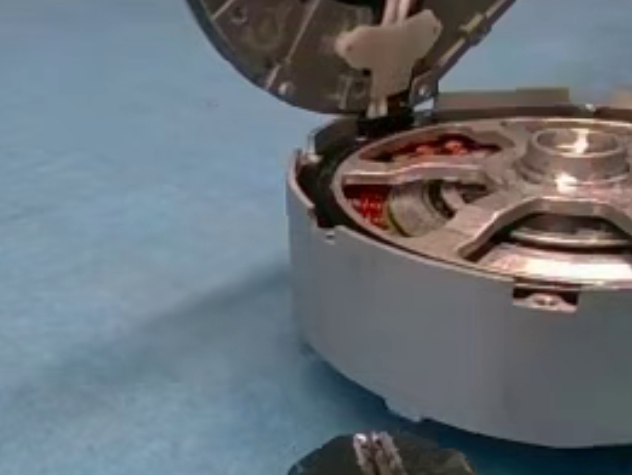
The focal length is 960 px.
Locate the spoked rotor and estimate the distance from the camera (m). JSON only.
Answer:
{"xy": [577, 202], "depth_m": 0.148}

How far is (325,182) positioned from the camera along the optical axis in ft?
0.523

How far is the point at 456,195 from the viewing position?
0.158m

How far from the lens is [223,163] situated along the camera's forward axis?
23.6 centimetres

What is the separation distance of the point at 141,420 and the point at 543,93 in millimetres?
103

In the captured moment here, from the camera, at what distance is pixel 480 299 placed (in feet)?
0.403

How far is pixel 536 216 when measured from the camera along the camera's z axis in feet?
0.496

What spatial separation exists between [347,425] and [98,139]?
13.1 centimetres

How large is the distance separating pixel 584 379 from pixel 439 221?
0.122ft

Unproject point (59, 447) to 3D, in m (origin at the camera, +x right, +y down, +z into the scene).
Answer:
(-0.038, 0.031, 0.138)

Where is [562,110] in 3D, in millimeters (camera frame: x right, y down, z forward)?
(47, -24, 188)

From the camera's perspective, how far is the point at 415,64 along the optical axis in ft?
0.591

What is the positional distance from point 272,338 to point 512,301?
5.7 cm

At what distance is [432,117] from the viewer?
0.184 metres

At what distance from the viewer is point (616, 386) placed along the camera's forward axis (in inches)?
4.89
